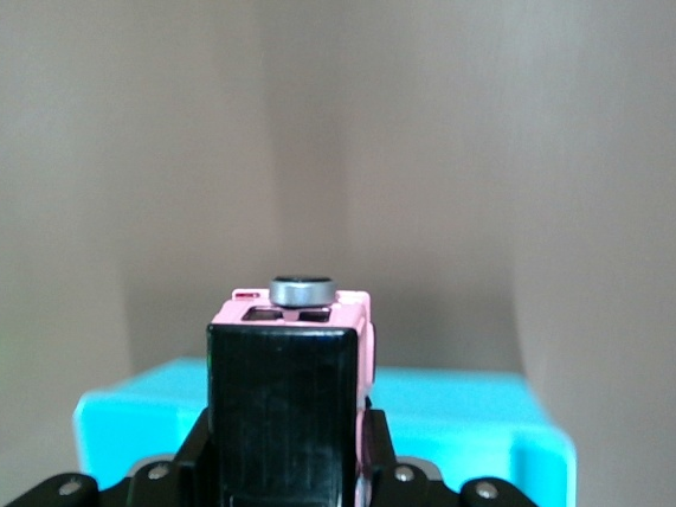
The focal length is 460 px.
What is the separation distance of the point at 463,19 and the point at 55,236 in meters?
0.389

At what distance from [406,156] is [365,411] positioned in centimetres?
22.3

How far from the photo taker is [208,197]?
0.374m

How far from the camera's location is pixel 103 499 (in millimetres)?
108

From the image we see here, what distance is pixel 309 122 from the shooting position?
34.7 cm

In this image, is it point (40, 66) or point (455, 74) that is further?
point (40, 66)

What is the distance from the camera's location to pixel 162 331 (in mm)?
396

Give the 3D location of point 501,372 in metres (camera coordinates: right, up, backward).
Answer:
(0.117, -0.085, -0.327)

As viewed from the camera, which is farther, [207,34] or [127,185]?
[127,185]

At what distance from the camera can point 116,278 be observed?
15.89 inches

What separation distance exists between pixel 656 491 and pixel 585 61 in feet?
0.973

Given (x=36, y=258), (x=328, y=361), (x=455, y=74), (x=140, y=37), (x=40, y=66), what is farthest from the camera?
(x=36, y=258)

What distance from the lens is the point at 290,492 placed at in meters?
0.126

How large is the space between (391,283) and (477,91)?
0.481 ft

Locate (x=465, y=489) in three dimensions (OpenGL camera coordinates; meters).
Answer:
(0.030, -0.056, -0.107)

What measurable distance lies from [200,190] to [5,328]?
26.4cm

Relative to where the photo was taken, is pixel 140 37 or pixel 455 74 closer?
pixel 455 74

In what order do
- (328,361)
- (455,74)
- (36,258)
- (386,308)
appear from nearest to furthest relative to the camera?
1. (328,361)
2. (455,74)
3. (386,308)
4. (36,258)

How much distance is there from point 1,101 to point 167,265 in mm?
223

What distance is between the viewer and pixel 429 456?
0.330 m

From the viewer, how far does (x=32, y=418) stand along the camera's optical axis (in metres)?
0.448

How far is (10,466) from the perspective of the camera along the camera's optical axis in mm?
463

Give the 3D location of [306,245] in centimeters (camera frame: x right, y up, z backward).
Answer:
(-2.5, 0.6, -35.8)
